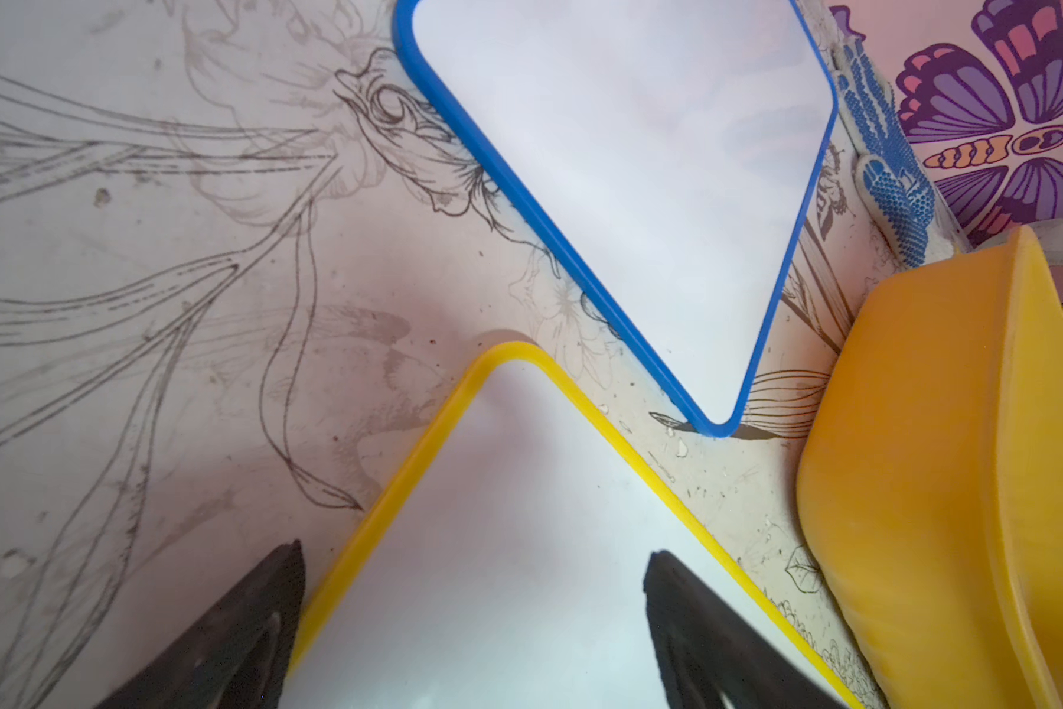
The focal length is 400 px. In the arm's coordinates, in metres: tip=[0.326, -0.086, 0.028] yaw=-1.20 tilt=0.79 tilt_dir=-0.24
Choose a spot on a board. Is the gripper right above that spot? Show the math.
Board: pixel (478, 601)
Where the gripper would land: (441, 546)
Gap right in the image ≈ 0.012 m
Gap up in the image ≈ -0.015 m
Image right, in the arm's axes = (cos(yaw), sin(yaw)) = (cos(-1.20), sin(-1.20)) = (0.362, -0.932)
Image up, in the arm's axes = (-sin(yaw), cos(yaw)) = (0.932, 0.362)
Move = gap right × image right + gap up × image up = 0.012 × (0.362, -0.932) + (-0.015) × (0.932, 0.362) = (-0.010, -0.017) m
Target = tip + move = (0.326, -0.086) + (-0.010, -0.017) = (0.316, -0.103) m
Length of the move = √((-0.010)² + (-0.017)²) = 0.01972 m
Lined up (within 0.02 m)? 0.01972 < 0.02, so yes
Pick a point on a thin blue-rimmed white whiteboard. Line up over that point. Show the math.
Thin blue-rimmed white whiteboard: pixel (644, 119)
Where the gripper would land: (441, 546)
Gap right in the image ≈ 0.097 m
Gap up in the image ≈ 0.158 m
Image right, in the arm's axes = (cos(yaw), sin(yaw)) = (cos(-1.20), sin(-1.20)) = (0.362, -0.932)
Image up, in the arm's axes = (-sin(yaw), cos(yaw)) = (0.932, 0.362)
Move = gap right × image right + gap up × image up = 0.097 × (0.362, -0.932) + 0.158 × (0.932, 0.362) = (0.182, -0.033) m
Target = tip + move = (0.326, -0.086) + (0.182, -0.033) = (0.508, -0.119) m
Length of the move = √(0.182² + (-0.033)²) = 0.185 m
Lined up before moving (within 0.02 m)? 0.185 ≥ 0.02, so no
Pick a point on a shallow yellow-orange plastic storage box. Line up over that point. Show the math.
Shallow yellow-orange plastic storage box: pixel (931, 466)
Where the gripper would land: (441, 546)
Gap right in the image ≈ 0.187 m
Gap up in the image ≈ 0.015 m
Image right, in the arm's axes = (cos(yaw), sin(yaw)) = (cos(-1.20), sin(-1.20)) = (0.362, -0.932)
Image up, in the arm's axes = (-sin(yaw), cos(yaw)) = (0.932, 0.362)
Move = gap right × image right + gap up × image up = 0.187 × (0.362, -0.932) + 0.015 × (0.932, 0.362) = (0.082, -0.169) m
Target = tip + move = (0.326, -0.086) + (0.082, -0.169) = (0.408, -0.255) m
Length of the move = √(0.082² + (-0.169)²) = 0.188 m
Lined up before moving (within 0.02 m)? 0.188 ≥ 0.02, so no
